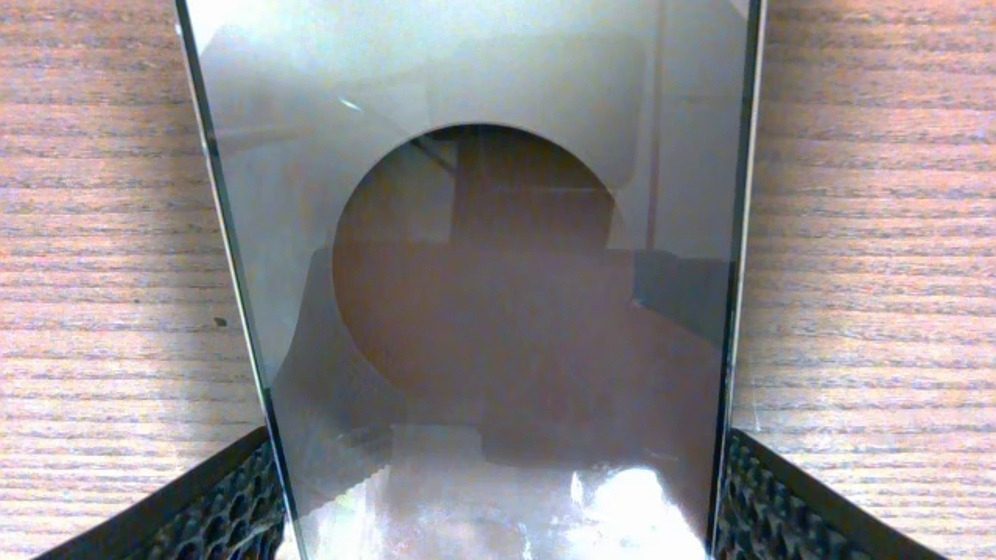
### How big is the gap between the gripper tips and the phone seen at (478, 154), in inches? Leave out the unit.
2

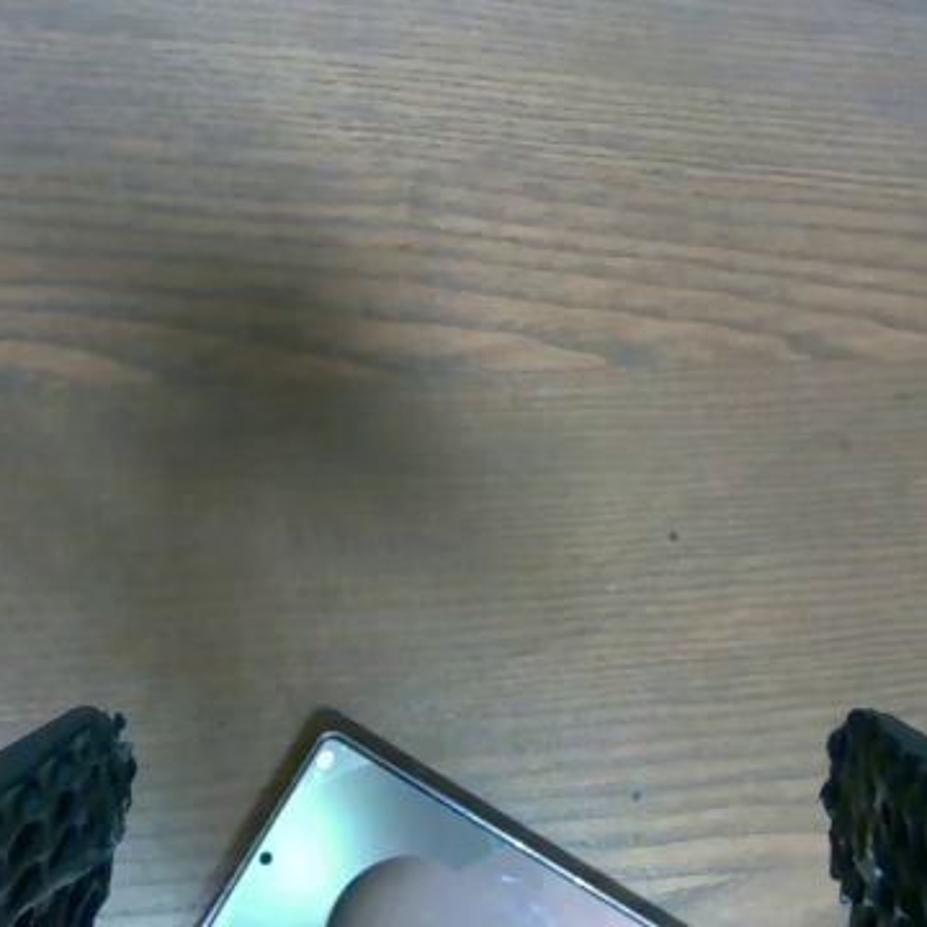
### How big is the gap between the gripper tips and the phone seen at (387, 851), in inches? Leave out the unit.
7

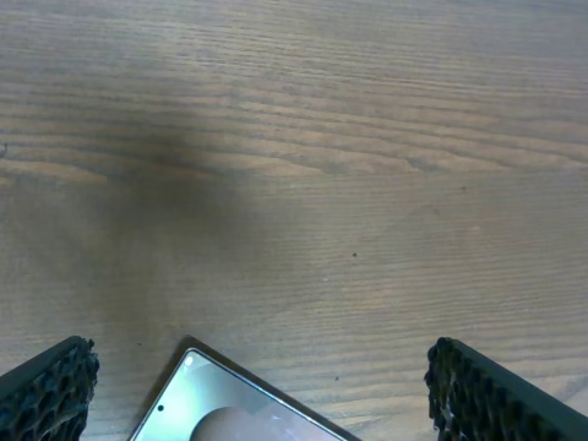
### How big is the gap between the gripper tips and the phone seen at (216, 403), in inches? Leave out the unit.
7

